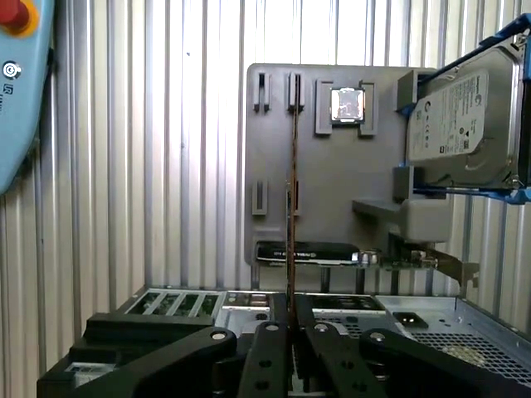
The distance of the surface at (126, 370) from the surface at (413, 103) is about thirty-two centimetres.
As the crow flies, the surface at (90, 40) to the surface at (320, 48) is twenty-four centimetres.
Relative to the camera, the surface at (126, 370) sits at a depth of eight centimetres.
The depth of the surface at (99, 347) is twenty-one centimetres.
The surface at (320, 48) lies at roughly thirty-four centimetres from the camera.
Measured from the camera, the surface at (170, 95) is thirty-five centimetres away.
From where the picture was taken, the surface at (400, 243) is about thirty-three centimetres away.
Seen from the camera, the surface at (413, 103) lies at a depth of thirty-one centimetres.
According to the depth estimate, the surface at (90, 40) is thirty-four centimetres from the camera.
